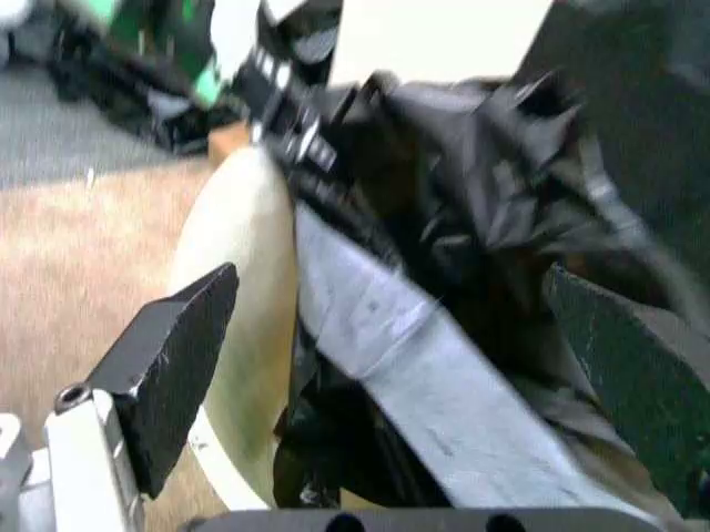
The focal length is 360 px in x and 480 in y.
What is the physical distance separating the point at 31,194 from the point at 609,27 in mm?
839

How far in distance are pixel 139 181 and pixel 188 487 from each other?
0.454 meters

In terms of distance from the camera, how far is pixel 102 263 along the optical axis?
0.574m

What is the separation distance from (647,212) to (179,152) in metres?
0.781

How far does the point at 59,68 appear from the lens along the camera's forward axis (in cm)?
70.6

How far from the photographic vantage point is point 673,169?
1.114ft

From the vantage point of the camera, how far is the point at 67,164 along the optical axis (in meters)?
0.655

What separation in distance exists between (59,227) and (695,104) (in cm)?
83.3

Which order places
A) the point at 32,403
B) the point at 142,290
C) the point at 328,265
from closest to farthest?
the point at 328,265
the point at 32,403
the point at 142,290

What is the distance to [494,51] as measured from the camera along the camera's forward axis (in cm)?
50.3

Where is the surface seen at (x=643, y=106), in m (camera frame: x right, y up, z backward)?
(0.292, 0.120, -0.350)

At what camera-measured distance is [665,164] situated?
344 mm

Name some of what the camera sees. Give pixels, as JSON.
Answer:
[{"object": "garbage bag", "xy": [466, 222]}]

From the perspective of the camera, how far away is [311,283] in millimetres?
216

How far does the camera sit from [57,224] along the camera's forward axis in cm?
58.6

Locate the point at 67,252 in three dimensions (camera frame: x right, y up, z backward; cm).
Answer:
(-44.5, 2.0, -56.5)

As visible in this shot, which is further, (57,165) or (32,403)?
(57,165)

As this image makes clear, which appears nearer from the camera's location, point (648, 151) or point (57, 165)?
point (648, 151)
